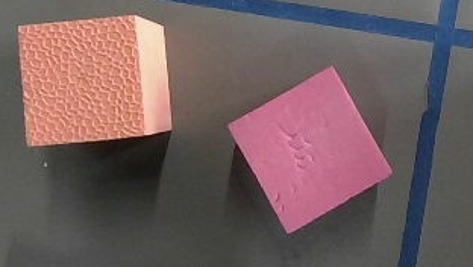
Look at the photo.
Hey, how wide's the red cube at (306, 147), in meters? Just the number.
0.059

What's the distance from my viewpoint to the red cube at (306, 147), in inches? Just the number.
13.4

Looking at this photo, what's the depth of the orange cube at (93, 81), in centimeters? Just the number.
34.3

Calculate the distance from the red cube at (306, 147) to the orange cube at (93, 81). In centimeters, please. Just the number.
10.9

